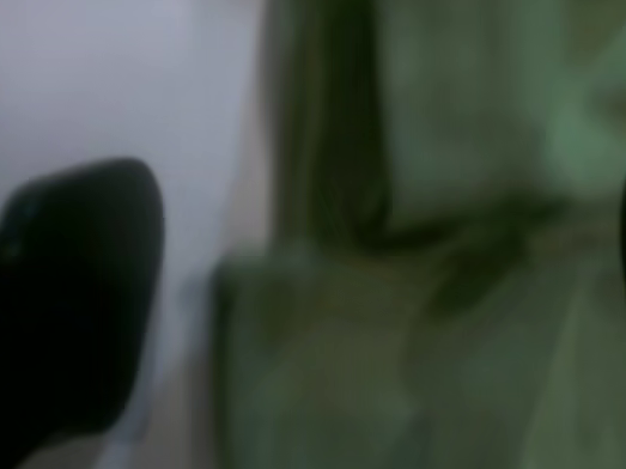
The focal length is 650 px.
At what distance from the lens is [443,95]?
11.9 cm

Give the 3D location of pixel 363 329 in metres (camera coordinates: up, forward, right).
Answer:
(-0.017, 0.118, 0.009)

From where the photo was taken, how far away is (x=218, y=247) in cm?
12.1

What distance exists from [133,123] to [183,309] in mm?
34

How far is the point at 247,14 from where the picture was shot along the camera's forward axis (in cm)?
12.3

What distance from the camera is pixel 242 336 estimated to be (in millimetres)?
122

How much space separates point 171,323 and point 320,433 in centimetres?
3.4

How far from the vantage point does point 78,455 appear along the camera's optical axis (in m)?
0.117

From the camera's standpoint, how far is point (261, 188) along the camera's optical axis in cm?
12.3

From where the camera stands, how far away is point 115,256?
3.46 inches

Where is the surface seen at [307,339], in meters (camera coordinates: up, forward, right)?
(-0.020, 0.125, -0.001)

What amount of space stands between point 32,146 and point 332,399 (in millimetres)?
69

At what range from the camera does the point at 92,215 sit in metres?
0.084

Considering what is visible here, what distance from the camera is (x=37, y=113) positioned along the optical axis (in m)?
0.118

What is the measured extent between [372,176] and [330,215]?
0.012 metres

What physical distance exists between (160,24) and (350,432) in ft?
0.267

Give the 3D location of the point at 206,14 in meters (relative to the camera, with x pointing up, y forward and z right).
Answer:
(0.040, 0.122, -0.019)
